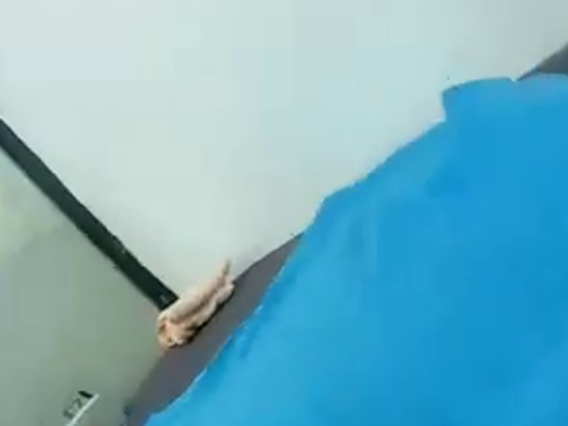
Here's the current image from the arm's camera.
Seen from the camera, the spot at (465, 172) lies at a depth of 32.6 centimetres.
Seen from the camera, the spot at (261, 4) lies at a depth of 55.5 centimetres.
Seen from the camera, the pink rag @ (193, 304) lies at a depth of 74.7 centimetres.
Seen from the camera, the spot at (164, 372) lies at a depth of 67.4 centimetres.
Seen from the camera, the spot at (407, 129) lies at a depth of 57.3 centimetres.
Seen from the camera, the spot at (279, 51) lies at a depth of 59.3 centimetres.
